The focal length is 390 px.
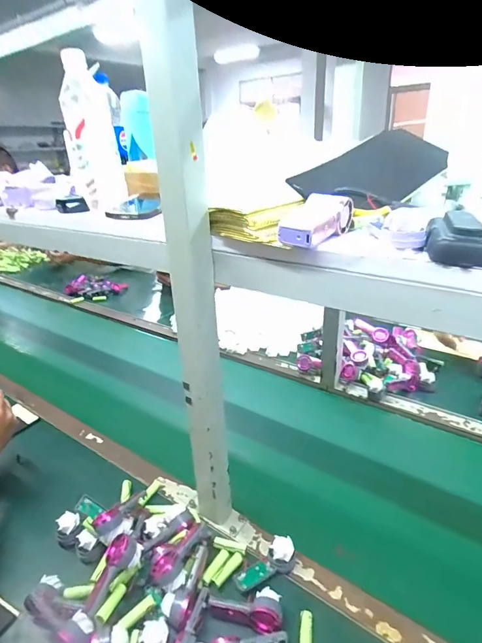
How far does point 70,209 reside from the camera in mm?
675

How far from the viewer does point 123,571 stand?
52.6 centimetres

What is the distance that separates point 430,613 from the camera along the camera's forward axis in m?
0.691

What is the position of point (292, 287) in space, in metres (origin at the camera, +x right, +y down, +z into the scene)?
(0.059, -0.038, 0.447)

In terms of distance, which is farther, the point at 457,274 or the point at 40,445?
the point at 40,445

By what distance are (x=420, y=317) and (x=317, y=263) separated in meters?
0.107

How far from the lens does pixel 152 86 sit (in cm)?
37.3

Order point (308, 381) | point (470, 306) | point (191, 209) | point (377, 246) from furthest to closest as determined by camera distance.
point (308, 381), point (191, 209), point (377, 246), point (470, 306)

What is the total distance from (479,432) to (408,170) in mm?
561

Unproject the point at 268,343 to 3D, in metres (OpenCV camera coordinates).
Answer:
(0.081, 0.064, 1.149)

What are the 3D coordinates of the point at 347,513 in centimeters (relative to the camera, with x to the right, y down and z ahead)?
(21.2, 38.2, 78.4)

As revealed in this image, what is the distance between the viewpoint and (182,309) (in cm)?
47.1

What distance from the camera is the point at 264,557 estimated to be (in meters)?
0.560

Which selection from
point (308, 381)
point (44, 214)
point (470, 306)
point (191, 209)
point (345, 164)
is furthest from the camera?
point (308, 381)

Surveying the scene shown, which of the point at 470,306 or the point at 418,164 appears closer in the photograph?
the point at 470,306

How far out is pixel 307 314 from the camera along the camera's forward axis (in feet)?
4.032

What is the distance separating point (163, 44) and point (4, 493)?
2.579ft

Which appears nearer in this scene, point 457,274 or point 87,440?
point 457,274

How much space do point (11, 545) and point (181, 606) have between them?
0.375 metres

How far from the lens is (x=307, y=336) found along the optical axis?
43.89 inches

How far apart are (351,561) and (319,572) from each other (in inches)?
9.98

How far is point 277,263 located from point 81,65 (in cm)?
44.8

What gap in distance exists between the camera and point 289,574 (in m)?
0.546
